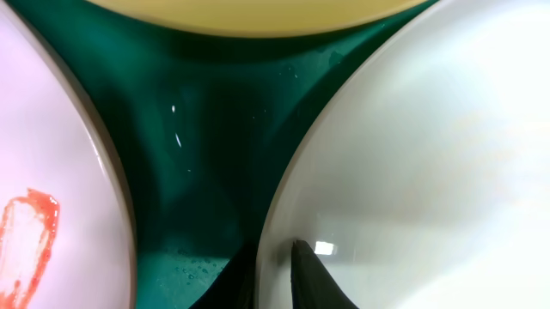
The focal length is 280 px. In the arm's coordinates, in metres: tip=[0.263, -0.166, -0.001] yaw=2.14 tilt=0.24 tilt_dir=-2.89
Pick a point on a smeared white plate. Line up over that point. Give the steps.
Smeared white plate: pixel (67, 257)
Going straight down, the gripper lands at: (273, 253)
Offset right in the picture ≈ -0.067 m
Offset up in the picture ≈ 0.000 m
Picture right, in the arm's axes = (cos(yaw), sin(yaw)) = (cos(2.14), sin(2.14)) = (-0.539, 0.842)
Picture up, in the arm's axes = (-sin(yaw), cos(yaw)) = (-0.842, -0.539)
Move = offset right * picture right + offset up * picture up = -0.067 * (-0.539, 0.842) + 0.000 * (-0.842, -0.539) = (0.036, -0.056) m
Goal = tip + move = (0.263, -0.166) + (0.036, -0.056) = (0.299, -0.222) m
Length of the move = sqrt(0.036^2 + (-0.056)^2) = 0.067 m
Lined up before the move (within 0.02 m)? 0.067 >= 0.02, so no
